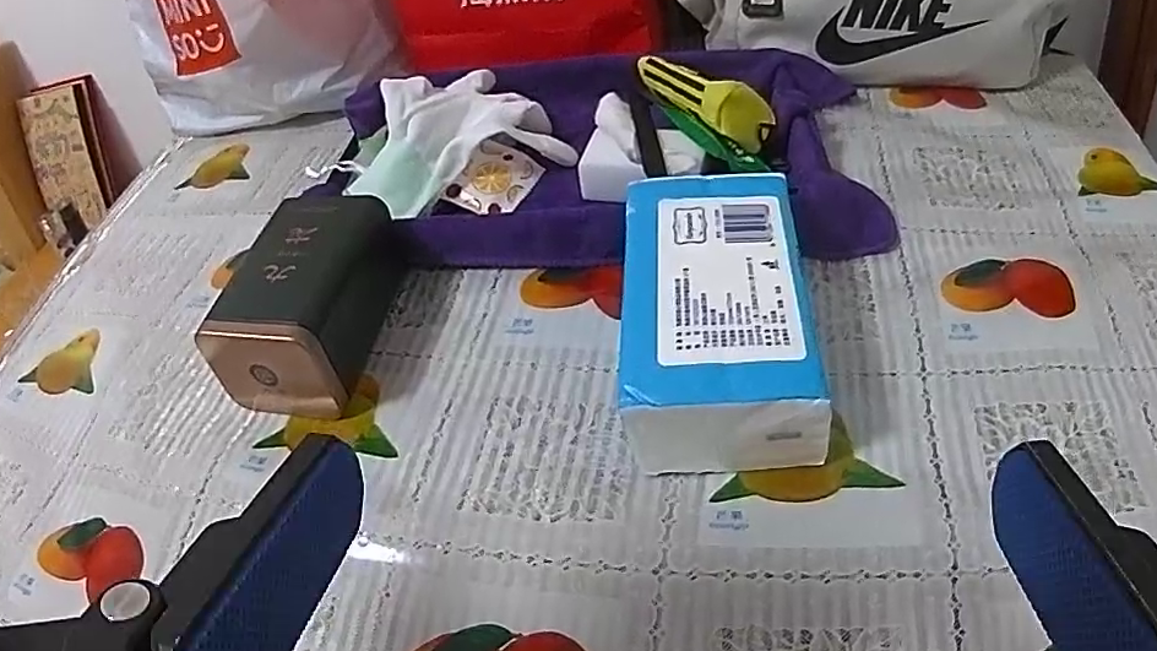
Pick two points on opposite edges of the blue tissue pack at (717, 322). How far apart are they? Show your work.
True size ≈ 8.6 cm
Endpoints: (620, 328), (812, 318)
Size in pixels = √((812 - 620)² + (328 - 318)²) = 192 px
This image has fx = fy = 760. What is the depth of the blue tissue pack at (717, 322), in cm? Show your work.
Distance = focal length · true size / size in pixels = 760 · 8.6 / 192 = 34.0 cm
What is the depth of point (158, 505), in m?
0.32
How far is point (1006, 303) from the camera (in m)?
0.41
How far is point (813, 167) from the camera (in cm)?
46.8
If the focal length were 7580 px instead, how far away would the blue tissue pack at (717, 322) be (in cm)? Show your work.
Distance = focal length · true size / size in pixels = 7580 · 8.6 / 192 = 339.5 cm
